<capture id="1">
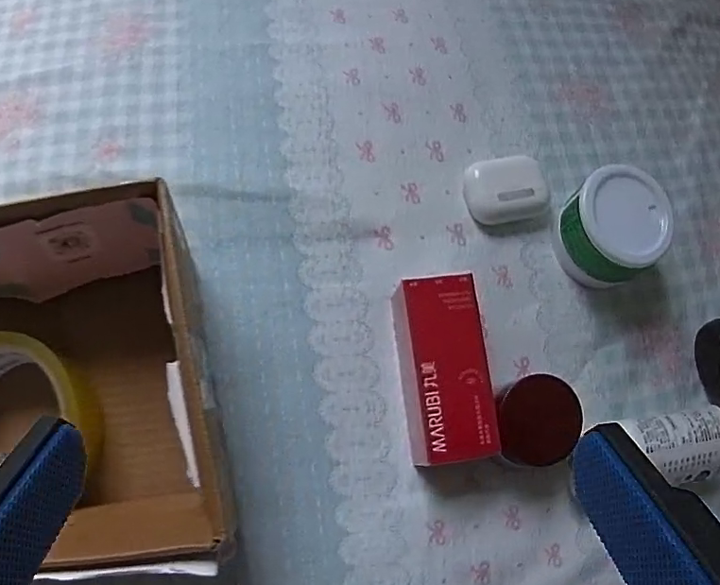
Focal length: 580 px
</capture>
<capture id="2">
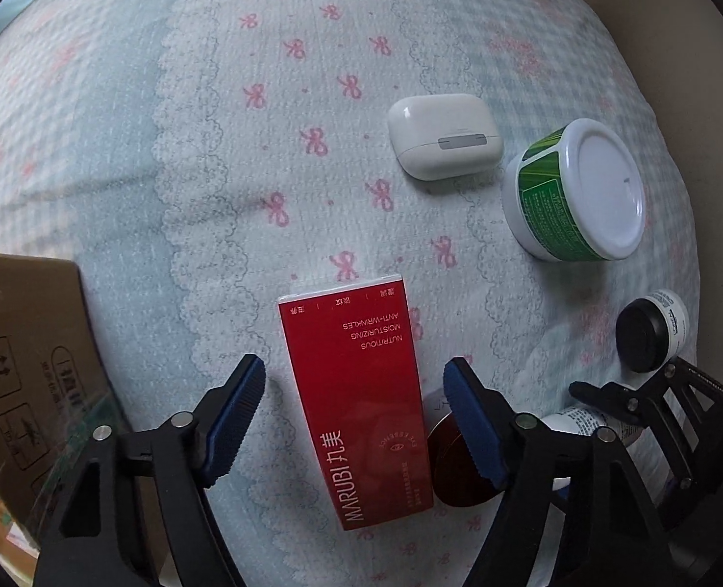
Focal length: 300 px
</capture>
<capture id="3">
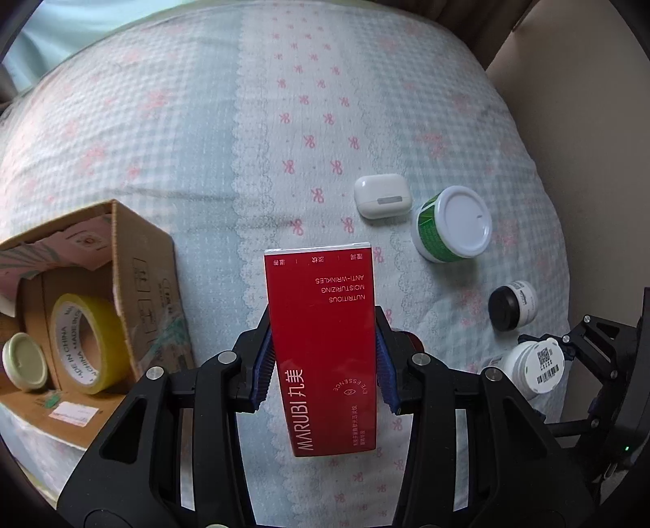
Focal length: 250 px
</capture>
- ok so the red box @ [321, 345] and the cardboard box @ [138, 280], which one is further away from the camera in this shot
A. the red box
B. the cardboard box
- B
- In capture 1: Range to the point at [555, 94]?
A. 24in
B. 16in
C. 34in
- B
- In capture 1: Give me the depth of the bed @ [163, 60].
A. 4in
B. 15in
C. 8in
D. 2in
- B
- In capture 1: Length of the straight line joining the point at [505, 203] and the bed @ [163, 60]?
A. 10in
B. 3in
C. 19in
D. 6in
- A
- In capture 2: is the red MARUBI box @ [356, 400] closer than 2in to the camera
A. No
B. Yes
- A
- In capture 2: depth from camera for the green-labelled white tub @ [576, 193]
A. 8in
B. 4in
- B
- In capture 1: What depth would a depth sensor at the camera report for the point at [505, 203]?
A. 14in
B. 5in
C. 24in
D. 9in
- A
